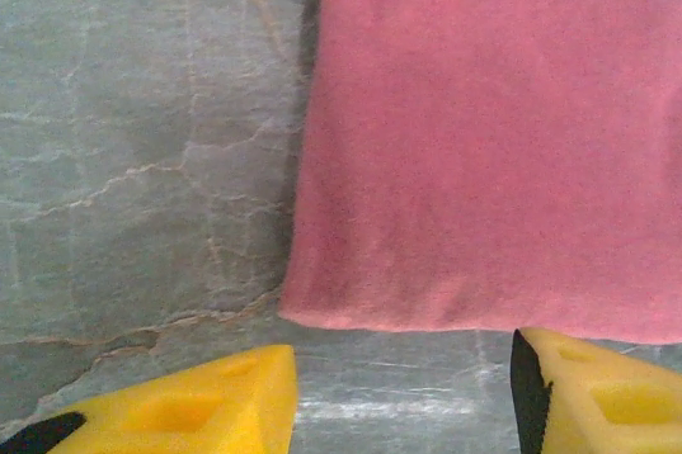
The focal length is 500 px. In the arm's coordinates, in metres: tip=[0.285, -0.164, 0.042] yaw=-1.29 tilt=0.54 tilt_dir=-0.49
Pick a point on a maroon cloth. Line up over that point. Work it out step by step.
Maroon cloth: at (559, 118)
Spot straight below the gripper: (357, 308)
Gap right in the image ~ 0.057 m
Gap up in the image ~ 0.045 m
Image right, in the arm's axes = (cos(yaw), sin(yaw)) = (cos(-1.29), sin(-1.29)) = (0.277, -0.961)
Image up, in the arm's axes = (-sin(yaw), cos(yaw)) = (0.961, 0.277)
Move = gap right * image right + gap up * image up = 0.057 * (0.277, -0.961) + 0.045 * (0.961, 0.277) = (0.059, -0.042) m
New position = tip + move = (0.285, -0.164) + (0.059, -0.042) = (0.344, -0.206) m
Distance to move = sqrt(0.059**2 + (-0.042)**2) = 0.072 m
Lined up before the move (within 0.02 m)? 0.072 >= 0.02, so no
